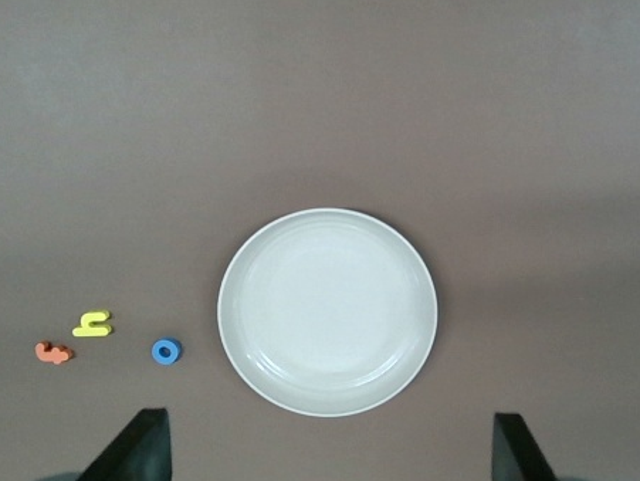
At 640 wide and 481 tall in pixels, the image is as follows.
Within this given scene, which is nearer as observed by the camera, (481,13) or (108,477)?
(108,477)

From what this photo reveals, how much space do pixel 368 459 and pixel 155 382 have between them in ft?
0.73

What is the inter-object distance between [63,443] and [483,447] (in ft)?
1.38

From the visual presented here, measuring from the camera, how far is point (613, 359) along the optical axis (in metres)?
0.51

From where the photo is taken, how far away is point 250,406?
1.814 ft

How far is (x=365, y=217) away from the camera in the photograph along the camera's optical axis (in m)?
0.48

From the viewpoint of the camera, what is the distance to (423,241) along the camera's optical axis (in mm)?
503

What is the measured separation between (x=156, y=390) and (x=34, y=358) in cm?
12.1

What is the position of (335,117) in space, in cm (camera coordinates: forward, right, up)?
(48.6, 1.4, 11.0)

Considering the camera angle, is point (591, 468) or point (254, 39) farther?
point (591, 468)

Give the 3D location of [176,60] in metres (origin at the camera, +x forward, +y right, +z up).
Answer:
(0.487, -0.124, 0.157)

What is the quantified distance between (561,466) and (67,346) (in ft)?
1.65

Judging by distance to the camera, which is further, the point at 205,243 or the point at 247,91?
the point at 205,243

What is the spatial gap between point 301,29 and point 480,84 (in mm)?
163

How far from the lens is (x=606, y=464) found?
53.6 centimetres

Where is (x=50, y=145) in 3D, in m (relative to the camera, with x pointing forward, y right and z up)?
(0.512, -0.240, 0.086)

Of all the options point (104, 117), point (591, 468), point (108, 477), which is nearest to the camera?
point (108, 477)

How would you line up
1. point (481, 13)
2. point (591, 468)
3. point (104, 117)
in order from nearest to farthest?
point (481, 13) → point (104, 117) → point (591, 468)

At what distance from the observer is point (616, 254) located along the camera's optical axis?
1.609ft

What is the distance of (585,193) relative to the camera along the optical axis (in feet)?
1.58

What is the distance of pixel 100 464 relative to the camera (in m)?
0.13

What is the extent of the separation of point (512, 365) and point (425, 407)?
0.10m

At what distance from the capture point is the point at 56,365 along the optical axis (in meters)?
0.56
